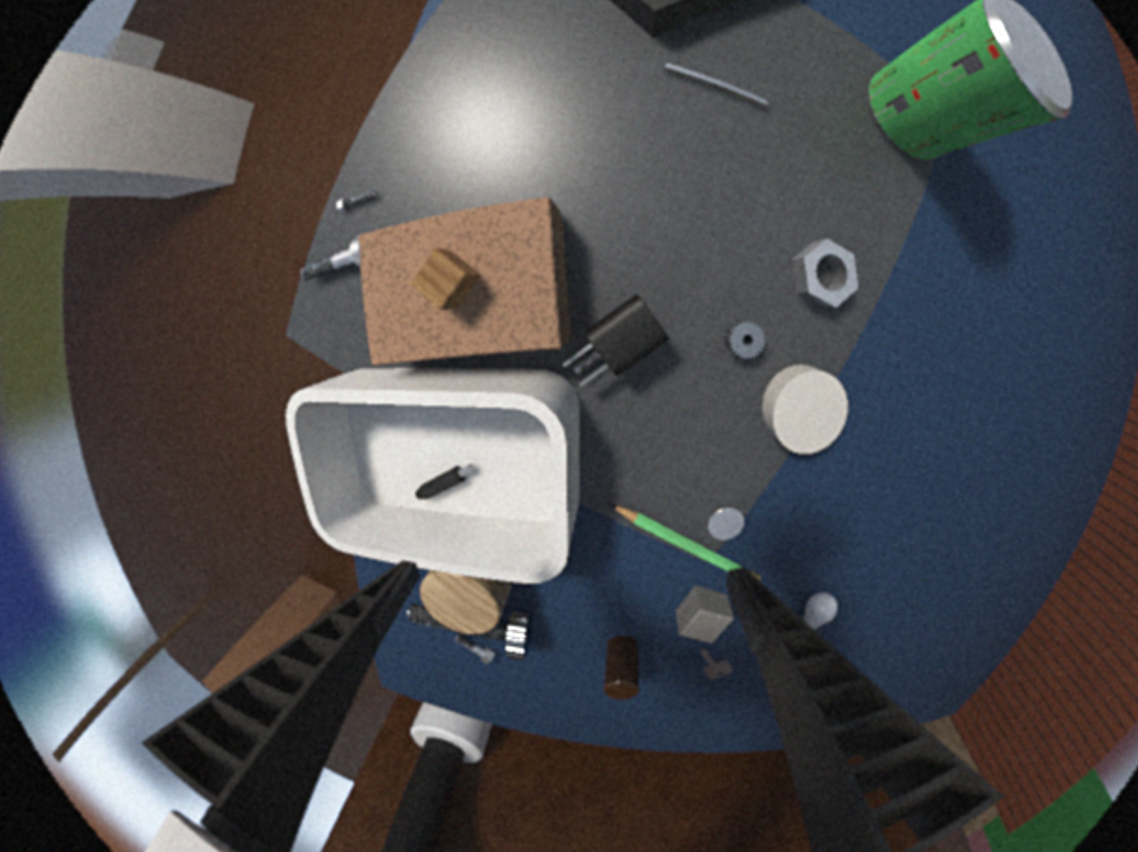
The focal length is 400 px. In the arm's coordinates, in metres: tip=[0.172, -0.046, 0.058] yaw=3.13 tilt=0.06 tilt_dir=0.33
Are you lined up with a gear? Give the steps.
Gear: pixel (750, 340)
Spot straight below the gripper: (595, 441)
Error right in the image ~ 0.083 m
Error up in the image ~ 0.061 m
Image right, in the arm's axes = (cos(yaw), sin(yaw)) = (cos(3.13), sin(3.13)) = (-1.000, 0.012)
Image up, in the arm's axes = (-sin(yaw), cos(yaw)) = (-0.012, -1.000)
Move = error right * image right + error up * image up = 0.083 * (-1.000, 0.012) + 0.061 * (-0.012, -1.000) = (-0.084, -0.060) m
Target = tip + move = (0.172, -0.046) + (-0.084, -0.060) = (0.088, -0.106) m
Length of the move = sqrt((-0.084)**2 + (-0.060)**2) = 0.103 m
Lined up (within 0.02 m)? 0.103 >= 0.02, so no
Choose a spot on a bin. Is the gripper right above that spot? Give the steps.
Bin: pixel (417, 445)
Spot straight below the gripper: (595, 441)
Error right in the image ~ -0.113 m
Error up in the image ~ -0.006 m
Image right, in the arm's axes = (cos(yaw), sin(yaw)) = (cos(3.13), sin(3.13)) = (-1.000, 0.012)
Image up, in the arm's axes = (-sin(yaw), cos(yaw)) = (-0.012, -1.000)
Move = error right * image right + error up * image up = -0.113 * (-1.000, 0.012) + (-0.006) * (-0.012, -1.000) = (0.113, 0.005) m
Target = tip + move = (0.172, -0.046) + (0.113, 0.005) = (0.285, -0.041) m
Length of the move = sqrt(0.113**2 + 0.005**2) = 0.113 m
Lined up (within 0.02 m)? 0.113 >= 0.02, so no
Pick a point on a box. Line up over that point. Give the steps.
Box: pixel (496, 299)
Spot straight below the gripper: (595, 441)
Error right in the image ~ -0.043 m
Error up in the image ~ 0.082 m
Image right, in the arm's axes = (cos(yaw), sin(yaw)) = (cos(3.13), sin(3.13)) = (-1.000, 0.012)
Image up, in the arm's axes = (-sin(yaw), cos(yaw)) = (-0.012, -1.000)
Move = error right * image right + error up * image up = -0.043 * (-1.000, 0.012) + 0.082 * (-0.012, -1.000) = (0.042, -0.083) m
Target = tip + move = (0.172, -0.046) + (0.042, -0.083) = (0.214, -0.129) m
Length of the move = sqrt(0.042**2 + (-0.083)**2) = 0.093 m
Lined up already (within 0.02 m)? 0.093 >= 0.02, so no
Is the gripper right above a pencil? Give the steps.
Pencil: pixel (679, 540)
Spot straight below the gripper: (595, 441)
Error right in the image ~ 0.053 m
Error up in the image ~ -0.063 m
Image right, in the arm's axes = (cos(yaw), sin(yaw)) = (cos(3.13), sin(3.13)) = (-1.000, 0.012)
Image up, in the arm's axes = (-sin(yaw), cos(yaw)) = (-0.012, -1.000)
Move = error right * image right + error up * image up = 0.053 * (-1.000, 0.012) + (-0.063) * (-0.012, -1.000) = (-0.052, 0.064) m
Target = tip + move = (0.172, -0.046) + (-0.052, 0.064) = (0.120, 0.018) m
Length of the move = sqrt((-0.052)**2 + 0.064**2) = 0.082 m
Lined up (within 0.02 m)? 0.082 >= 0.02, so no
